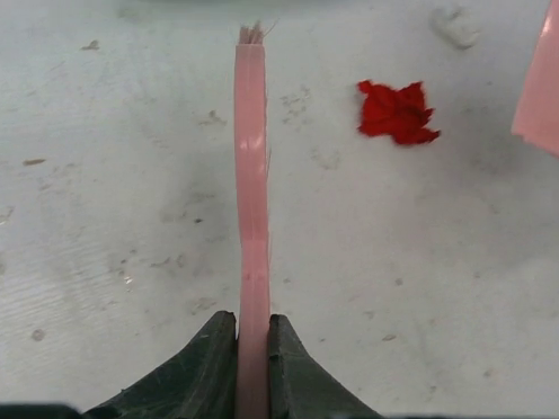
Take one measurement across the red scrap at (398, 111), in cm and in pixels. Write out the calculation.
Actual size ≈ 4.3 cm
Edges: (398, 89), (398, 144)
Size in pixels = 144 − 89 = 55 px
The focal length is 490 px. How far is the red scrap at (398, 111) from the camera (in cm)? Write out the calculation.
Depth = focal length × actual size ÷ size in pixels = 490 × 4.3 ÷ 55 = 38.3 cm
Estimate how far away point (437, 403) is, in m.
0.378
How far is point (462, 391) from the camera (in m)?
0.387
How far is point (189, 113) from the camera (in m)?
0.348
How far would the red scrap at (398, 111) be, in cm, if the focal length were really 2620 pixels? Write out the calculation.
Depth = focal length × actual size ÷ size in pixels = 2620 × 4.3 ÷ 55 = 204.8 cm
